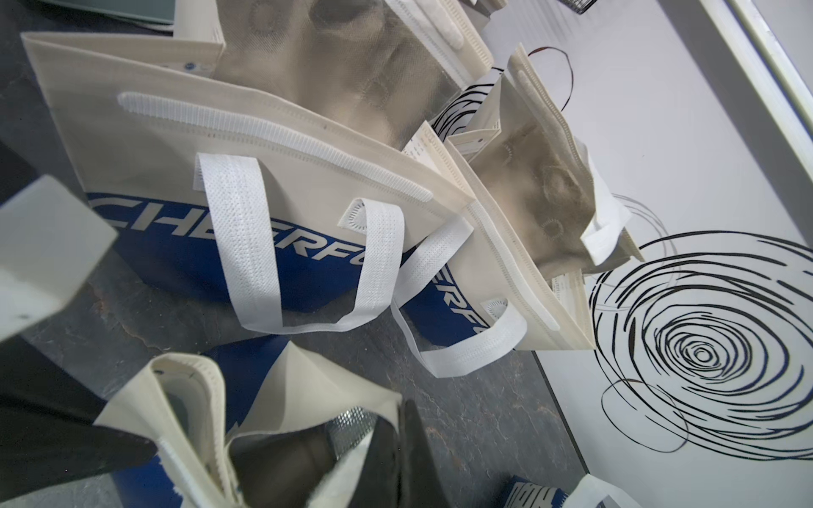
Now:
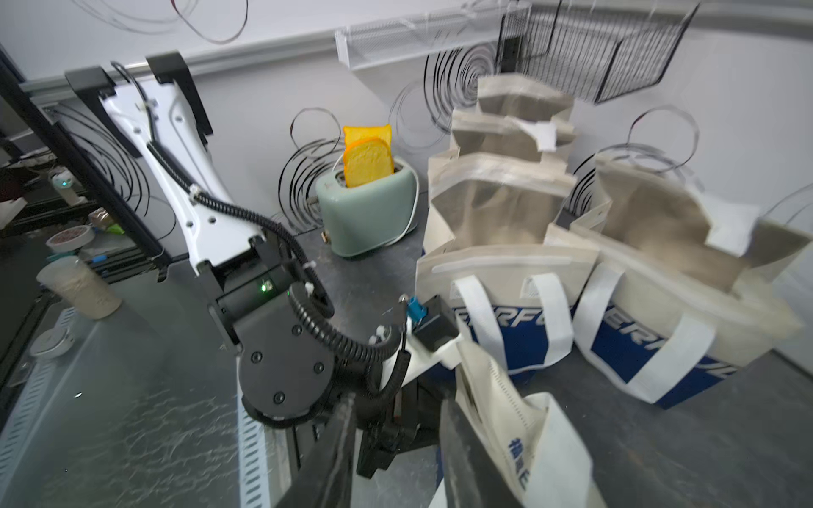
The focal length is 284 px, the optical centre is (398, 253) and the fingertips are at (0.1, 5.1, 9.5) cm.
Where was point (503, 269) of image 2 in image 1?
[320, 170]
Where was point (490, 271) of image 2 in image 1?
[295, 165]
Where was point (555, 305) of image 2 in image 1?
[384, 260]
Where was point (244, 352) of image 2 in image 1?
out of view
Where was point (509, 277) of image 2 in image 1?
[328, 187]
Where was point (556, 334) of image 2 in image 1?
[370, 299]
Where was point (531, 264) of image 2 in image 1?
[371, 180]
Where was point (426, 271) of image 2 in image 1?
[89, 92]
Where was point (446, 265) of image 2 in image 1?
[181, 105]
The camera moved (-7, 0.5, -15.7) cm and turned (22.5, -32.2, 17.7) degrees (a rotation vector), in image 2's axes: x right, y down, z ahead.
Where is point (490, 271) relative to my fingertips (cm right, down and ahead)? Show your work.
In image 1: (295, 165)
Lens distortion: small
Without the rotation = (295, 165) rotated by (-22.5, 32.2, -17.7) degrees = (457, 290)
Parallax in x = 457 − 490 = -33 px
Pixels from centre = 457 − 398 = 59 px
Depth = (focal length × move right − pixels from centre × move ahead) ÷ parallax = (284 × (-7) − 59 × (-15.7)) ÷ (-33) = (-1988 − (-926.3)) ÷ (-33) = -1061.7 ÷ (-33) = 32.2 cm
Right of the camera = (x − centre x) × depth ÷ focal length = (490 − 398) × 32.2 ÷ 284 = 10.4 cm
Down from the camera = (y − centre y) × depth ÷ focal length = (271 − 253) × 32.2 ÷ 284 = 2.0 cm
Offset = (right, down, depth) − fingertips = (10.4, 2.0, 32.2) − (0.1, 5.1, 9.5) = (10.3, -3.1, 22.7) cm
Would closing now pinch that exact spot? no
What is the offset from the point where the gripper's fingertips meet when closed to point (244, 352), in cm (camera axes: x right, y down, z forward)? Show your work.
In image 1: out of view, so can't triangulate
Estimated depth ≈ 17.6 cm
Right of the camera ≈ -9.5 cm
Down from the camera ≈ 5.7 cm
Offset = (right, down, depth) − fingertips = (-9.5, 5.7, 17.6) − (0.1, 5.1, 9.5) = (-9.6, 0.6, 8.1) cm
Would closing now pinch that exact spot? no
